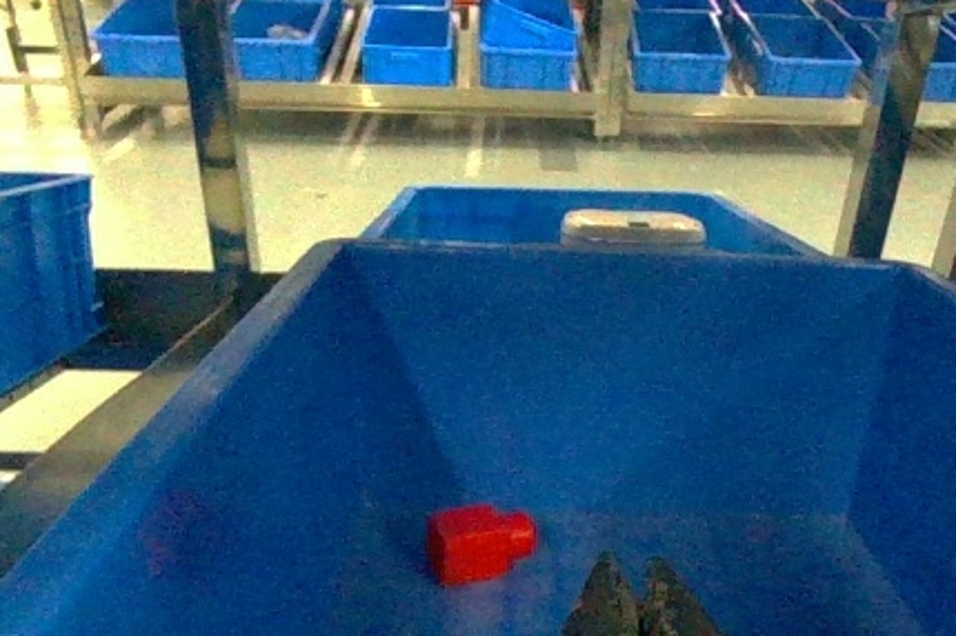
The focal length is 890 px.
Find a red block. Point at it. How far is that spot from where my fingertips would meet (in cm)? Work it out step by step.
Where the fingertips would meet: pixel (628, 581), depth ≈ 10.1 cm
Red block: pixel (479, 541), depth ≈ 48.7 cm
Forward = object depth - fingertip depth = 48.7 - 10.1 = 38.6 cm
Right of the fingertips ≈ -4.8 cm
Down from the fingertips ≈ 6.6 cm
Straight-line distance = √(forward² + right² + down²) = √(38.6² + (-4.8)² + 6.6²) = 39.5 cm
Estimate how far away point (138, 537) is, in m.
0.234
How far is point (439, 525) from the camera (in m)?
0.492
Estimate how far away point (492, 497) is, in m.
0.563
